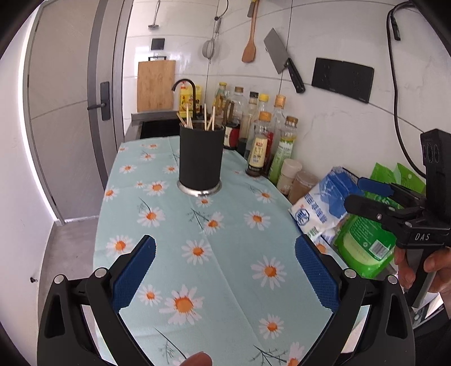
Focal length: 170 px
The answer for where the black utensil cup at (201, 146) is vertically in the image relative to the daisy-print cloth at (226, 288) is up.
In terms of distance from the viewer, the daisy-print cloth at (226, 288) is, compared with the black utensil cup at (201, 146), closer.
